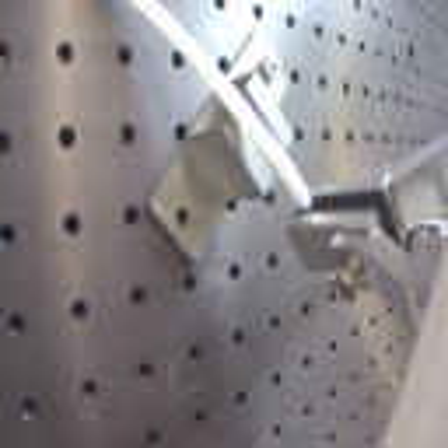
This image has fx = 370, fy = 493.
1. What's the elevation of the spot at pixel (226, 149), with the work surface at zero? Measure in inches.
0.9 in
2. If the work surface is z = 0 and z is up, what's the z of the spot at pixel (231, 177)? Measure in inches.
0.6 in
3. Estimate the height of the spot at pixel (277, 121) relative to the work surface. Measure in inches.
1.1 in
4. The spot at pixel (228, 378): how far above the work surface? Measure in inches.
0.0 in
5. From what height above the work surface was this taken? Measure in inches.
5.4 in
